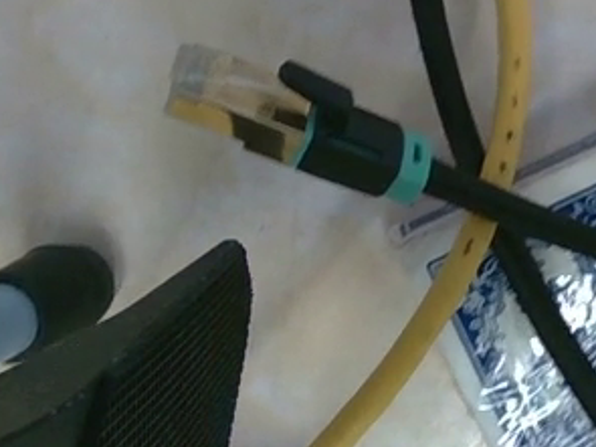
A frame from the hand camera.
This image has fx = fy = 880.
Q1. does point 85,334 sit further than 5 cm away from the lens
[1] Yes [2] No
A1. 1

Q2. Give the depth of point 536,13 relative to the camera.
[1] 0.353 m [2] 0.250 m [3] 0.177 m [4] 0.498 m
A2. 3

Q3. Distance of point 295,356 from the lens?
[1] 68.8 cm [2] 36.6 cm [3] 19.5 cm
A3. 3

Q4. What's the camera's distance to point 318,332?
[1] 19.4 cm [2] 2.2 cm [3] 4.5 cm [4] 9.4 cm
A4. 1

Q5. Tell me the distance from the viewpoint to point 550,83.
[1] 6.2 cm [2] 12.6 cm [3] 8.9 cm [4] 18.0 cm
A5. 4

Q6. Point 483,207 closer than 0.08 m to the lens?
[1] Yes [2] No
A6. 2

